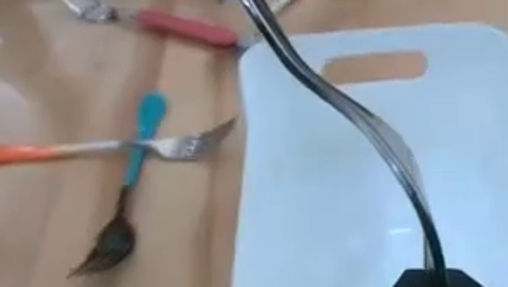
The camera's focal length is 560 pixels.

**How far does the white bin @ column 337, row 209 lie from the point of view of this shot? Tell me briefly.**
Roughly 302 millimeters from the viewpoint.

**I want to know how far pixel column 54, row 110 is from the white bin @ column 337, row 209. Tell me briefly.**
It comes to 230 millimeters.

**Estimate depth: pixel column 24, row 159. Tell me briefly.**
Depth: 391 millimeters.

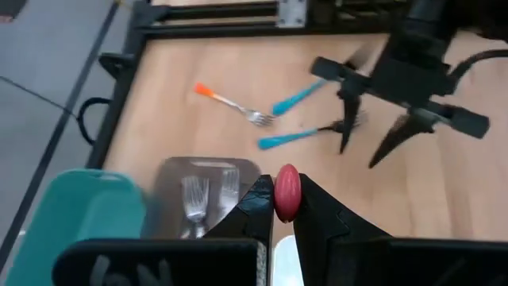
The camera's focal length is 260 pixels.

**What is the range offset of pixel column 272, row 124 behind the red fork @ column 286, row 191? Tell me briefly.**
Estimated 332 millimeters.

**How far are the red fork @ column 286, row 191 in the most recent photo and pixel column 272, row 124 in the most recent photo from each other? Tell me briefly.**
336 millimeters

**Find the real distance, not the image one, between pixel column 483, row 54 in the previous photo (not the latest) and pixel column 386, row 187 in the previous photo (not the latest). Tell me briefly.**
roughly 89 millimeters

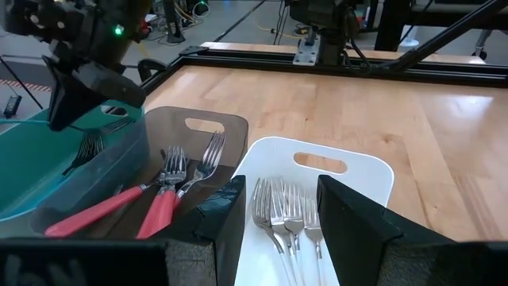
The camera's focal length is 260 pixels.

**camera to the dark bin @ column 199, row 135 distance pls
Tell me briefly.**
I'd estimate 350 millimeters.

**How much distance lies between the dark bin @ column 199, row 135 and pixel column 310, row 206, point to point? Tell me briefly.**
It comes to 171 millimeters.

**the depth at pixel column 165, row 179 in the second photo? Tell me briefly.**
Depth: 418 millimeters.

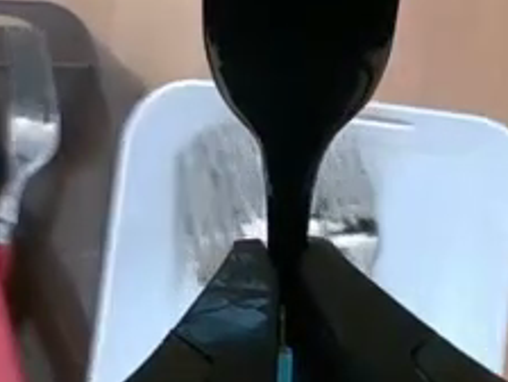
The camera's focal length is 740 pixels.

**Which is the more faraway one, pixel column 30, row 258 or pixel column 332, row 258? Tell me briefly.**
Pixel column 30, row 258 lies farther out.

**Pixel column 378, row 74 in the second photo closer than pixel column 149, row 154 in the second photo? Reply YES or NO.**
YES.

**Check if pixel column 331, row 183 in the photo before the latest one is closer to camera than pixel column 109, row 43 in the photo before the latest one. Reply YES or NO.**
YES.

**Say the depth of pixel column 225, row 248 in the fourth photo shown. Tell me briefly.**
Roughly 310 millimeters.

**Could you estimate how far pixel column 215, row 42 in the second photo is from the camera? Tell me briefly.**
I'd say 511 millimeters.

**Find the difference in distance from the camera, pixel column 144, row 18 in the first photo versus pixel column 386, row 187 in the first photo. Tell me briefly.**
Depth difference is 202 millimeters.

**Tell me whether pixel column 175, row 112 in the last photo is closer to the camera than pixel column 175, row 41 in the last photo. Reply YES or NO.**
YES.

